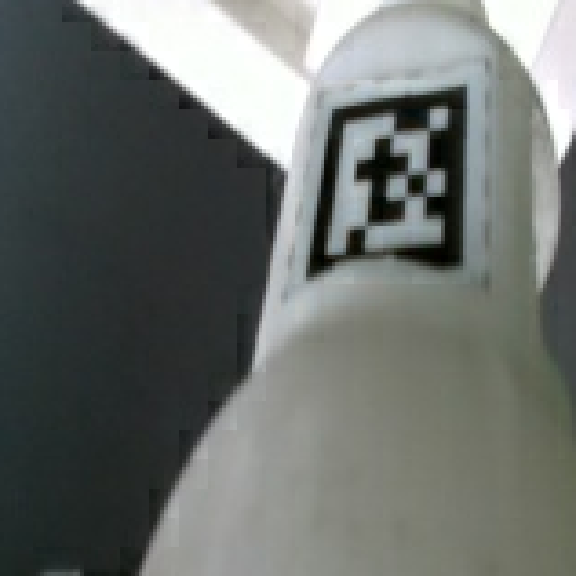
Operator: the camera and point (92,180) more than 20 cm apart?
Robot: yep
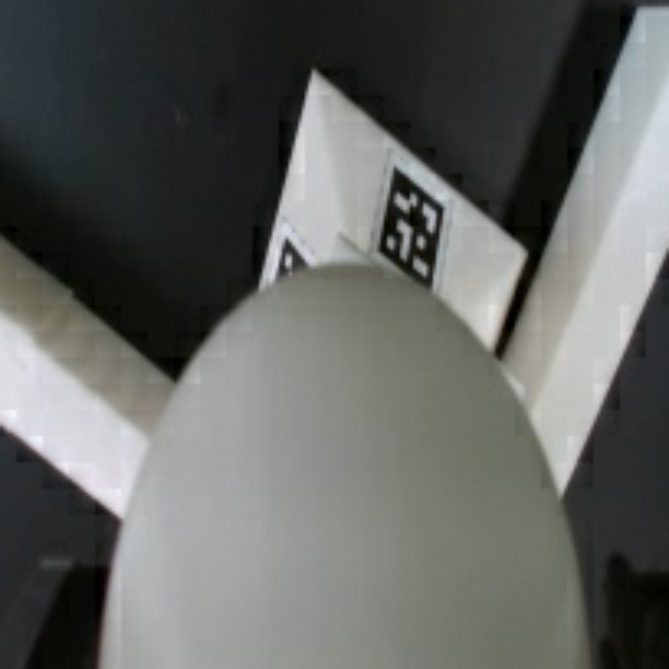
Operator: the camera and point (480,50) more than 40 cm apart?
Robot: nope
